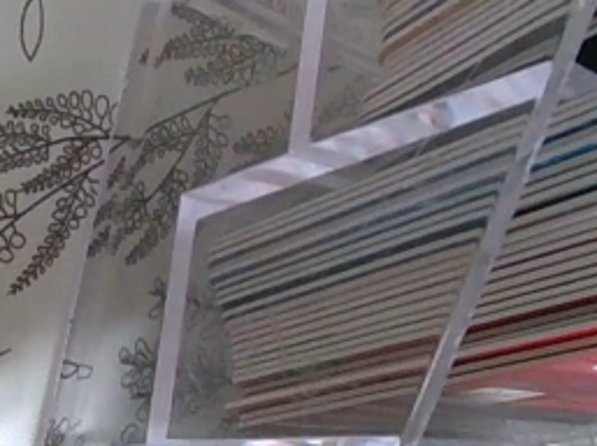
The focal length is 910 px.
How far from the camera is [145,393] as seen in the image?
121 mm

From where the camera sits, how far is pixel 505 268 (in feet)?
0.262

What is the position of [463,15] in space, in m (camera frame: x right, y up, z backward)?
(0.014, 0.018, -0.084)

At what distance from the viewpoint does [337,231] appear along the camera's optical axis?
8.8 centimetres

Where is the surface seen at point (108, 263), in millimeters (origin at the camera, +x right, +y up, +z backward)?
(-25, -5, -115)

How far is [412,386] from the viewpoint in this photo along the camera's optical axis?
80 millimetres

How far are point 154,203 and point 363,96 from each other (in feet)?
0.130

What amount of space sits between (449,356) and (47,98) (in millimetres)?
58

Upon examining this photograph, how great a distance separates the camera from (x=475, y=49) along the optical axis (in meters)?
0.081

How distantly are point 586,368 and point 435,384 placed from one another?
1.3cm

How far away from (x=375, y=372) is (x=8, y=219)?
1.92 inches

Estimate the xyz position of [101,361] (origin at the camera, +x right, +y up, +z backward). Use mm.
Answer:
(-26, -18, -116)

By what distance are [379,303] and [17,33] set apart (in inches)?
2.10

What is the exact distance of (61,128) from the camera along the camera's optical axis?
108mm

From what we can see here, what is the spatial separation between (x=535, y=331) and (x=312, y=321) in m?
0.021

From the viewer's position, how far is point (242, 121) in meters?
0.128

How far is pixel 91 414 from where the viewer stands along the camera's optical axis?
0.381 ft

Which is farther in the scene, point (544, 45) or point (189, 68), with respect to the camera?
point (189, 68)

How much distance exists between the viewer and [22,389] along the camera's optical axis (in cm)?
10.9

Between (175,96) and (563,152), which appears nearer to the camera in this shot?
(563,152)
